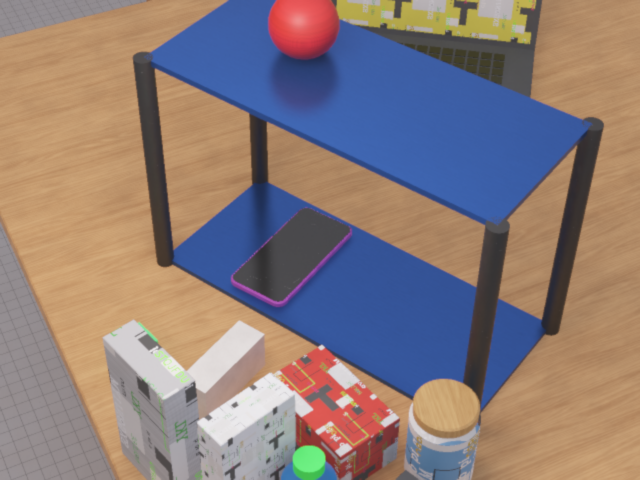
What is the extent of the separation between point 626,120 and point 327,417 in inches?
28.25

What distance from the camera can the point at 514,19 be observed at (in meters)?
1.746

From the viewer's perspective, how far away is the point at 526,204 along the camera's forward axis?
1.531 m

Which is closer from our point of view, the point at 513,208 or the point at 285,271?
the point at 513,208

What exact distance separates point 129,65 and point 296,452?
2.696ft

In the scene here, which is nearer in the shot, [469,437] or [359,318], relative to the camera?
[469,437]

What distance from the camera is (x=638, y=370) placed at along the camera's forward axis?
4.362 feet

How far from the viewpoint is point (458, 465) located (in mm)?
1168

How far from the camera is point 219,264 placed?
4.709ft

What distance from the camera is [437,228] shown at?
149.6 centimetres

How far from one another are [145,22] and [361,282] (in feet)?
2.123

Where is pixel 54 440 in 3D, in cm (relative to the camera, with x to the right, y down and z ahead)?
(-45.4, 34.3, 203.5)

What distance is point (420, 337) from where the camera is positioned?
4.438ft

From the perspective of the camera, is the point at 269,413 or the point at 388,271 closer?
the point at 269,413

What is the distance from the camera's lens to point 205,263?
1.436 meters

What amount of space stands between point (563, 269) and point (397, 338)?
0.664 feet

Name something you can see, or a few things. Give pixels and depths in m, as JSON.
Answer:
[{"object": "box", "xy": [153, 406], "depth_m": 1.093}]

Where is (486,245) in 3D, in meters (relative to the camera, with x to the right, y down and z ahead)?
(0.150, 0.005, 1.070)
